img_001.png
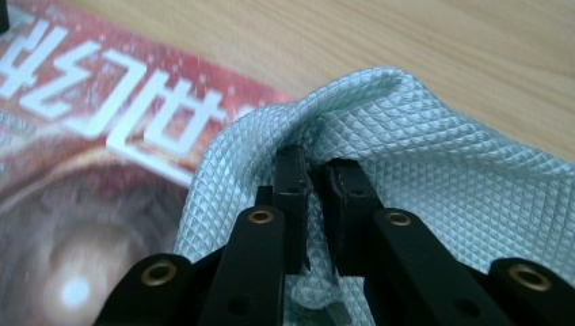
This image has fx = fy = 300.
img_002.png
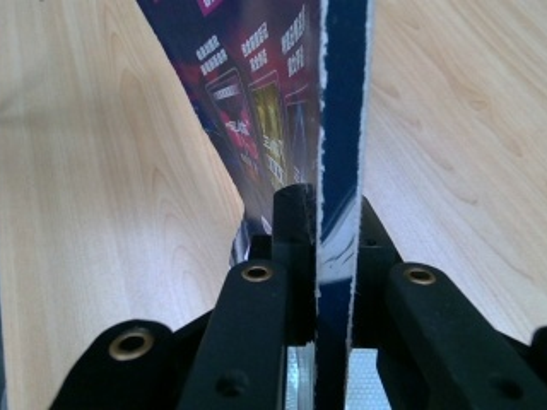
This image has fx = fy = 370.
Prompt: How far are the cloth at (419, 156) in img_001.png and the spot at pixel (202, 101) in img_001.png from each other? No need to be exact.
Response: Best guess: 93mm.

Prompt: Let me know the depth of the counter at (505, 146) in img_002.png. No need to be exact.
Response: Depth: 300mm.

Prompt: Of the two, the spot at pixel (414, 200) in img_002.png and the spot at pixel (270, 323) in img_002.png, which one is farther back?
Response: The spot at pixel (414, 200) in img_002.png lies farther out.

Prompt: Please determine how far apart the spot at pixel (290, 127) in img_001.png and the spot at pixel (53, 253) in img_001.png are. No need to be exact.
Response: I'd say 103mm.

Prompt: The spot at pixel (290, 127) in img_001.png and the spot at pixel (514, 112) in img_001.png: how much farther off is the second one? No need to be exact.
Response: Roughly 45mm.

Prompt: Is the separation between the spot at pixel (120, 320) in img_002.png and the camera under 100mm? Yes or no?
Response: No.

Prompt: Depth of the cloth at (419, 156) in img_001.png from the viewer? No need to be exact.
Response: It's roughly 93mm from the lens.

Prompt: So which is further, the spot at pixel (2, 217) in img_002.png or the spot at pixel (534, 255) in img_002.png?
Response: The spot at pixel (2, 217) in img_002.png is further away.

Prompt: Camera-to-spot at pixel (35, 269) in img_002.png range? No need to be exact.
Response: About 294mm.

